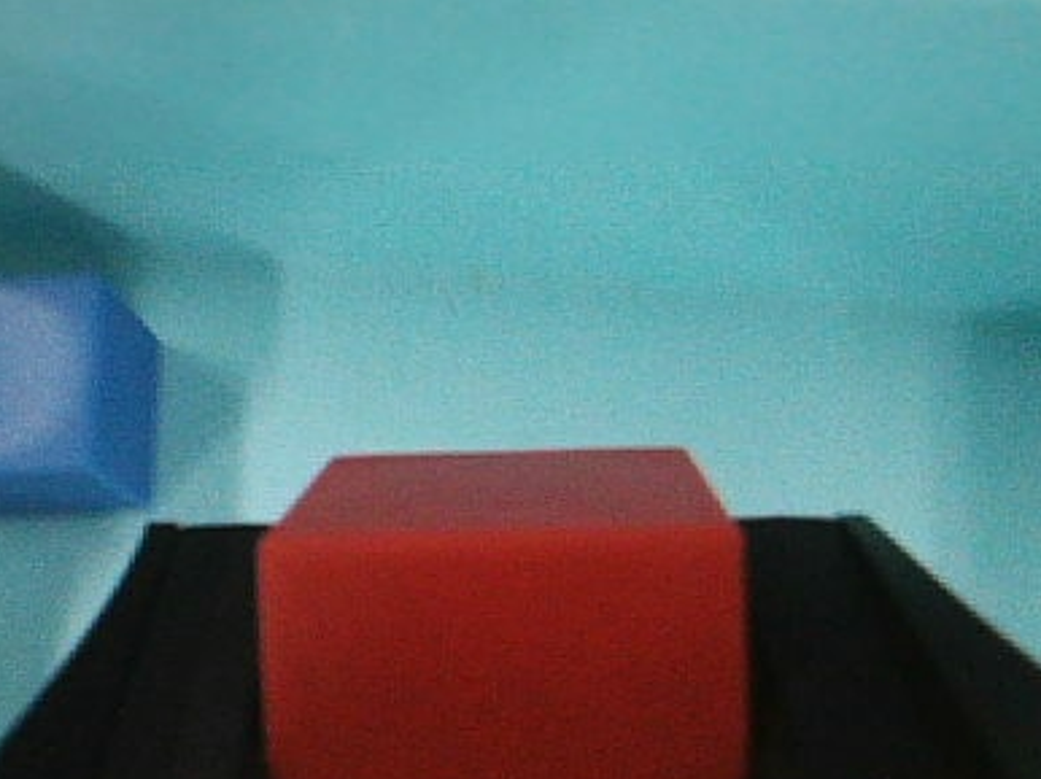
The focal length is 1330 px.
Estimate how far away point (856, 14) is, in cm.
17.8
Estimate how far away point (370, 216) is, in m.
0.248
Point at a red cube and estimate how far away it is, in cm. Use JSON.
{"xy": [502, 726], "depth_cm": 8.7}
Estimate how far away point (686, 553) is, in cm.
8.7
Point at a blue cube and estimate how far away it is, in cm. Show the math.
Pixel: (31, 394)
Opposite edges: (32, 278), (32, 513)
Span in the image = 513 - 278 = 235 px
Real span: about 4.4 cm
Distance from the camera = focal length * real span / span in the image = 1330 * 4.4 / 235 = 24.9 cm
